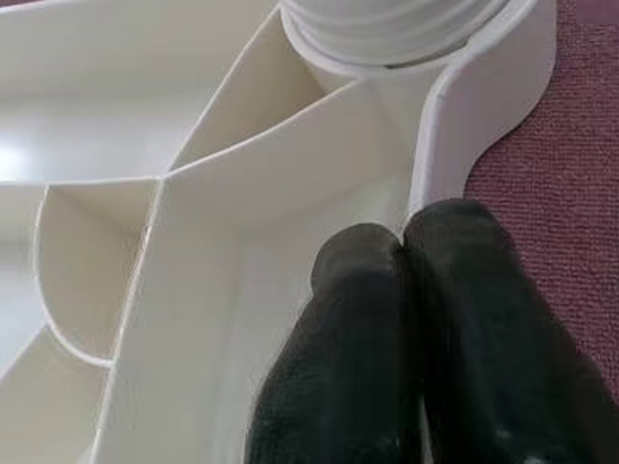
Of the pair the spot at pixel x=583, y=295 and the spot at pixel x=211, y=201, the one farther out is the spot at pixel x=211, y=201.
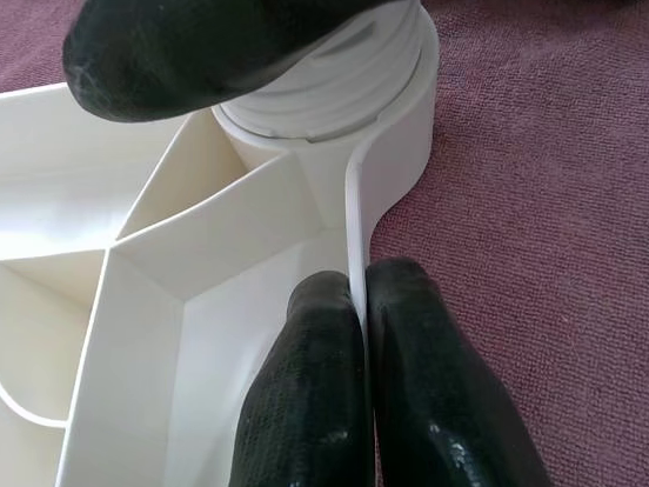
Of the pair the spot at pixel x=630, y=269 and the spot at pixel x=115, y=193, the one farther out is the spot at pixel x=115, y=193.
